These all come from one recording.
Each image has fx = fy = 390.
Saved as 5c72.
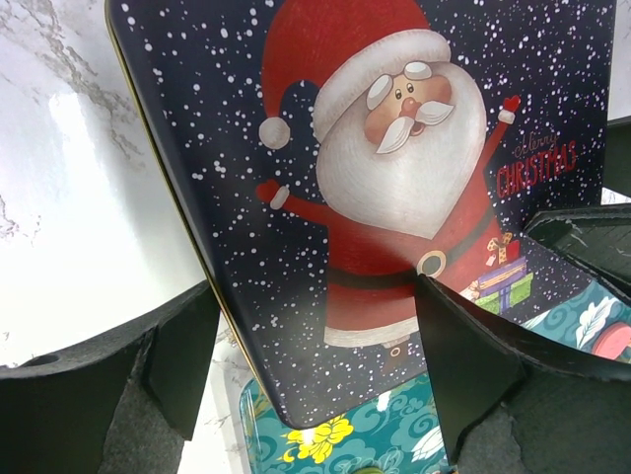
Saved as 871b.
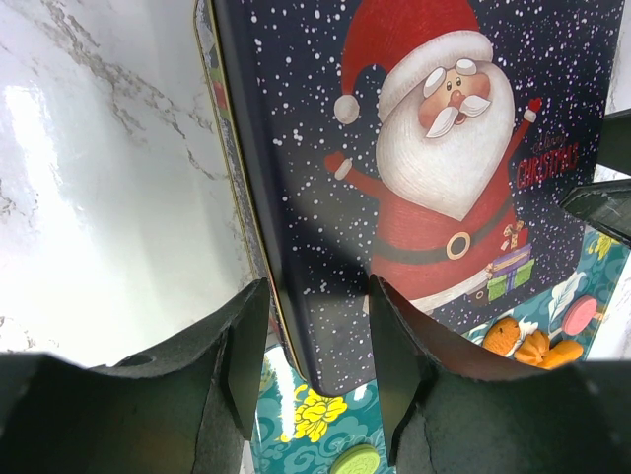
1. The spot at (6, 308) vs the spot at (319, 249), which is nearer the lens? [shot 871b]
The spot at (319, 249)
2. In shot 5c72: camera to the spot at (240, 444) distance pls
251 millimeters
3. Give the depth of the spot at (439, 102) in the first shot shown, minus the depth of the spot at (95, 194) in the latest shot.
-32 millimeters
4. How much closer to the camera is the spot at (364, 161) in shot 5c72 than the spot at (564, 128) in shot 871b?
45 millimeters
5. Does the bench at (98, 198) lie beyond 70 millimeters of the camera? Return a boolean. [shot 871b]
True
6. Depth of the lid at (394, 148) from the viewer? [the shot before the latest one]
126 millimeters
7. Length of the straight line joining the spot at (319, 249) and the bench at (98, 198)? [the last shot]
97 millimeters
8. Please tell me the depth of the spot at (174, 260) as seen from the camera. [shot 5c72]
182 millimeters
